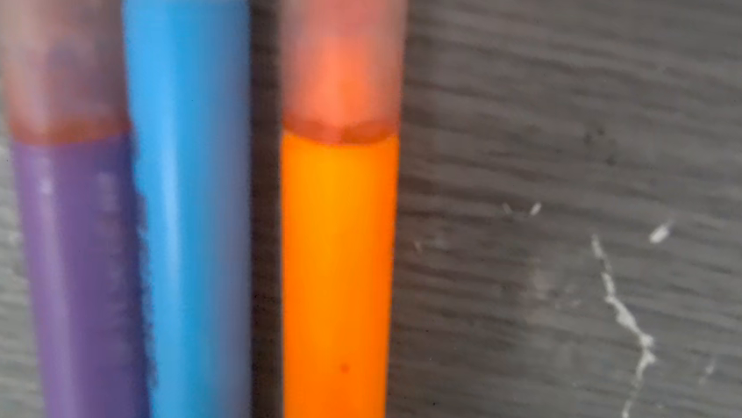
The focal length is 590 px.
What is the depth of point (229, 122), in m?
0.070
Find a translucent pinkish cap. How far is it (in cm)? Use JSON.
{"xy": [50, 79], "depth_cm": 6.8}
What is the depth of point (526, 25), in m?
0.075
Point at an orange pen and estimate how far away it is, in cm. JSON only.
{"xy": [337, 306], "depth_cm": 7.3}
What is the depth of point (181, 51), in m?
0.066
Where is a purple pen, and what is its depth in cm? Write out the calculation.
Position in the image: (67, 266)
Edge pixels: (23, 237), (135, 225)
Apparent size = √((135 − 23)² + (237 − 225)²) = 113 px
Real size ≈ 1.4 cm
Depth = focal length × real size ÷ apparent size = 590 × 1.4 ÷ 113 = 7.3 cm
